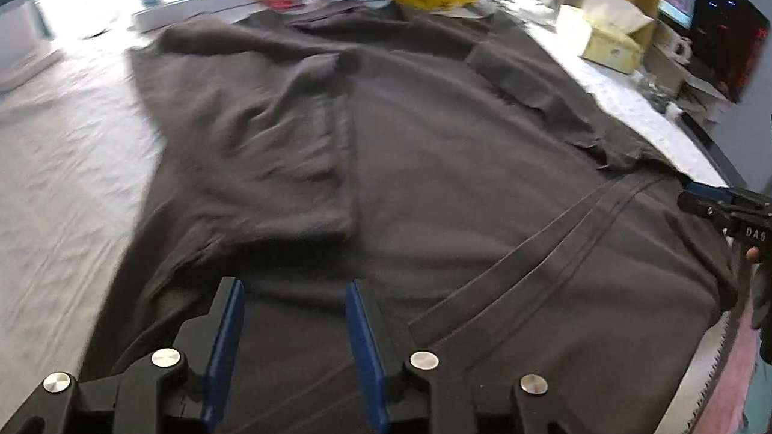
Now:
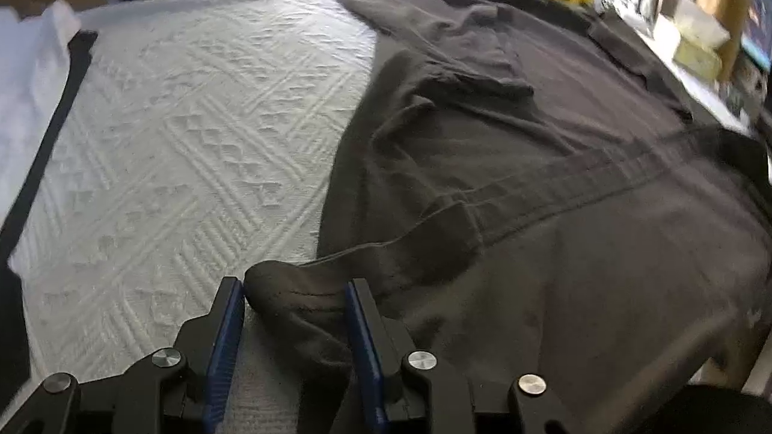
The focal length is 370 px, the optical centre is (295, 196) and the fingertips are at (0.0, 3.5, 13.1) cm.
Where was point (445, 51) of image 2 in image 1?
[238, 171]
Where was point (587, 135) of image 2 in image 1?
[445, 270]
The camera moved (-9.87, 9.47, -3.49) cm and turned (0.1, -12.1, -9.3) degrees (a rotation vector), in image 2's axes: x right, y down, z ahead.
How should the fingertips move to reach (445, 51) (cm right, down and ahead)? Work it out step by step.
In image 1: (238, 171)
Lens distortion: too large to triangulate
Depth: about 25.7 cm
Right of the camera: about 11.7 cm
Down from the camera: about -11.3 cm
From the fingertips = (right, down, depth) - fingertips = (11.7, -11.3, 25.7) - (0.0, 3.5, 13.1) = (11.7, -14.8, 12.6) cm
Between the fingers? no
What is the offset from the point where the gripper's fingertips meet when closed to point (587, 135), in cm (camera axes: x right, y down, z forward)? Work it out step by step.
In image 1: (445, 270)
Lens distortion: too large to triangulate
Depth: about 19.4 cm
Right of the camera: about 20.2 cm
Down from the camera: about -4.2 cm
From the fingertips = (right, down, depth) - fingertips = (20.2, -4.2, 19.4) - (0.0, 3.5, 13.1) = (20.2, -7.7, 6.3) cm
Between the fingers? no
